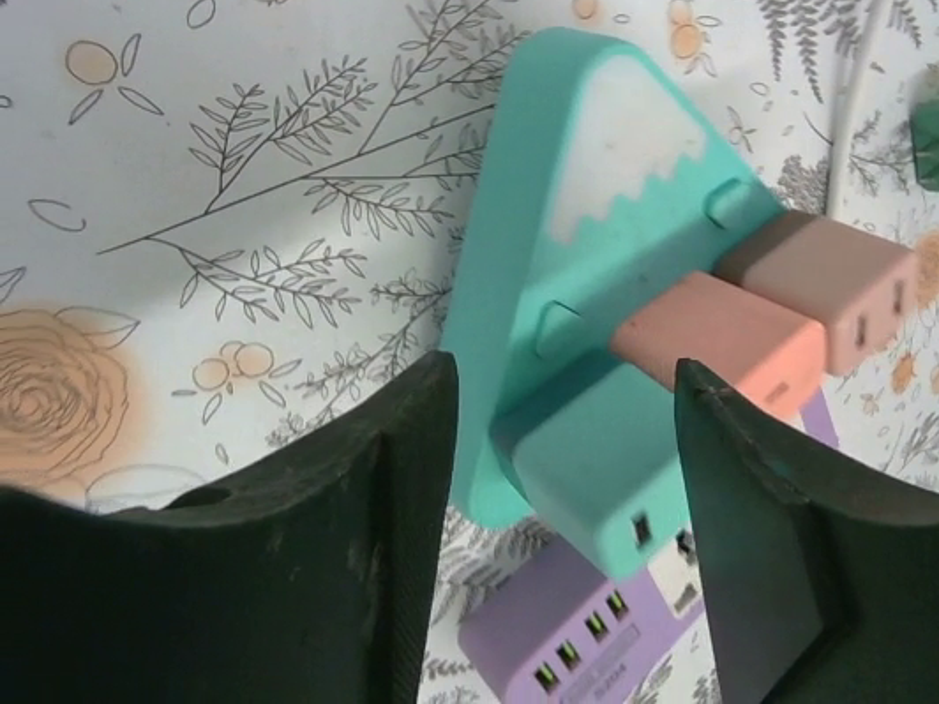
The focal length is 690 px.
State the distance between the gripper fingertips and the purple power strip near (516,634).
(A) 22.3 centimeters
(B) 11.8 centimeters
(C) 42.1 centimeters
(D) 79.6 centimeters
B
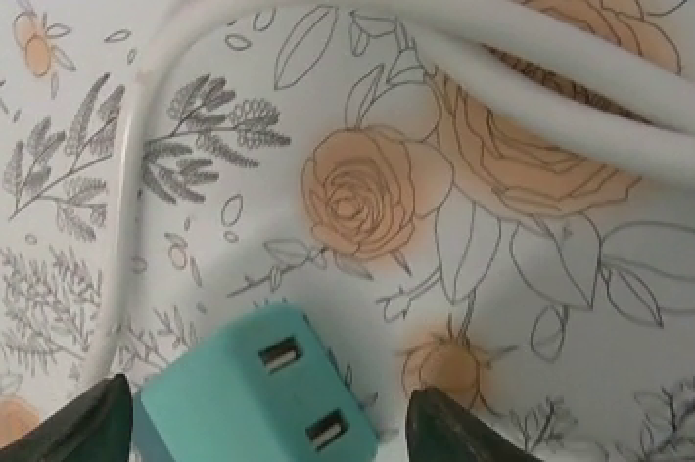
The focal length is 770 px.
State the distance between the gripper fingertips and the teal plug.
0.7 centimeters.
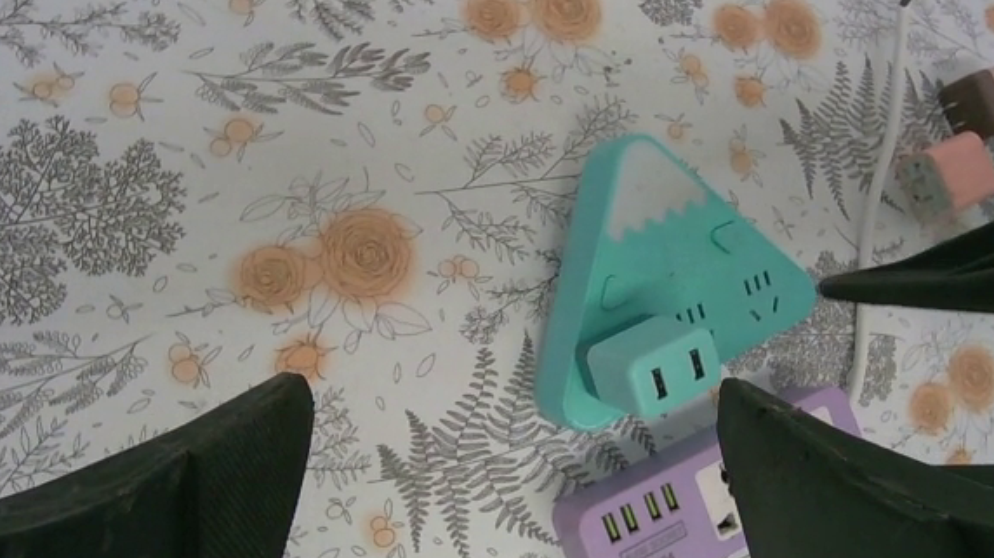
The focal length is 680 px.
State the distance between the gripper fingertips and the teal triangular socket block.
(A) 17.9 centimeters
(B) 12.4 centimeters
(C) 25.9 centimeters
A
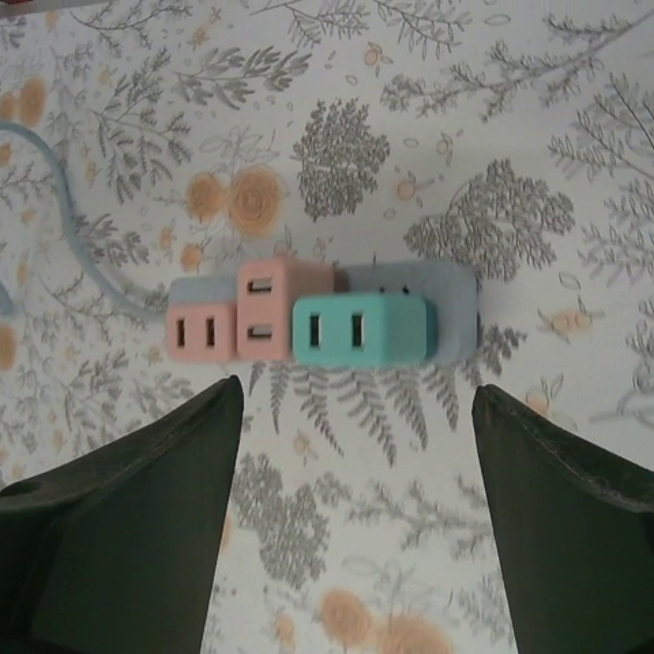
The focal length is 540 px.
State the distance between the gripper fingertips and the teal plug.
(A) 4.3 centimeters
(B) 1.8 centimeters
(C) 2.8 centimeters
A
